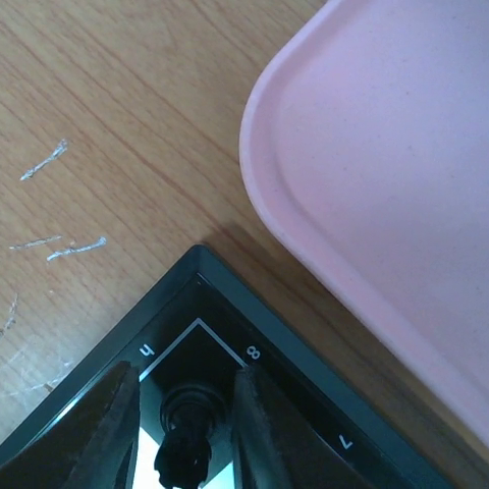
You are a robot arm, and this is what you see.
alignment offset from the tool axis to the pink tray located at (376, 134) - right: 5 centimetres, then up: 5 centimetres
the pink tray located at (376, 134) forward offset from the jaw tips along the gripper's axis - 4 centimetres
